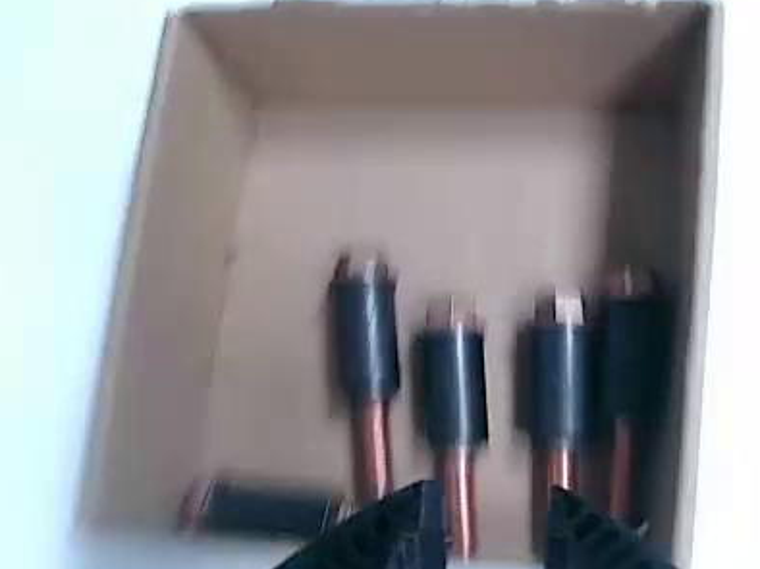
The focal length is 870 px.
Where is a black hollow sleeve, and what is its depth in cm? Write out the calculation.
Location: (450, 353)
Endpoints: (451, 328), (455, 446)
Span in pixels = sqrt((455 - 451)^2 + (446 - 328)^2) = 118 px
Actual span ≈ 3.4 cm
Depth = focal length * actual span / span in pixels = 870 * 3.4 / 118 = 25.1 cm
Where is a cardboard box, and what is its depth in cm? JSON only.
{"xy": [517, 147], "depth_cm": 28.6}
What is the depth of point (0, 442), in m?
0.293
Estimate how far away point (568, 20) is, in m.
0.244
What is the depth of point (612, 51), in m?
0.256
